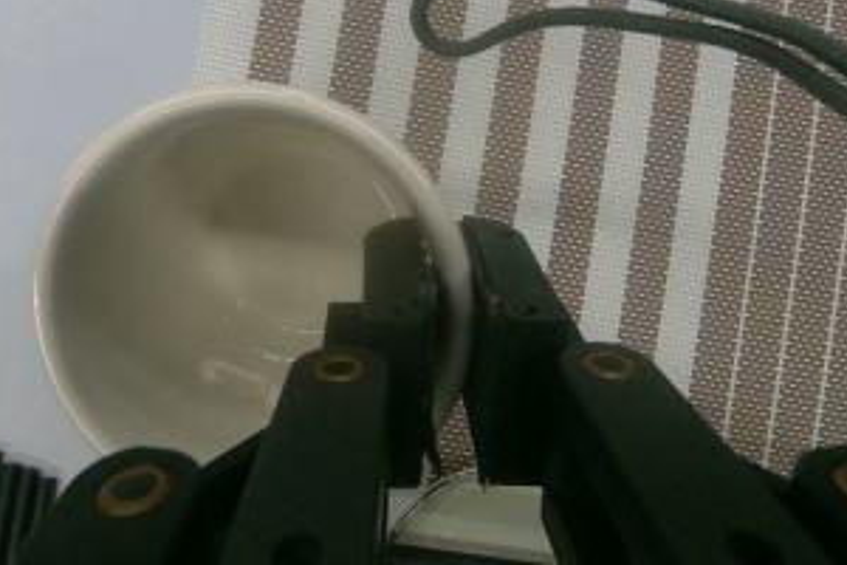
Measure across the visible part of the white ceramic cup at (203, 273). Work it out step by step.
True size ≈ 7.0 cm
Endpoints: (36, 300), (460, 234)
Apparent size = √((460 - 36)² + (300 - 234)²) = 429 px
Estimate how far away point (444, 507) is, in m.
0.165
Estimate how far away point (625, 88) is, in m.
0.172
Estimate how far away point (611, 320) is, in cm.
16.9
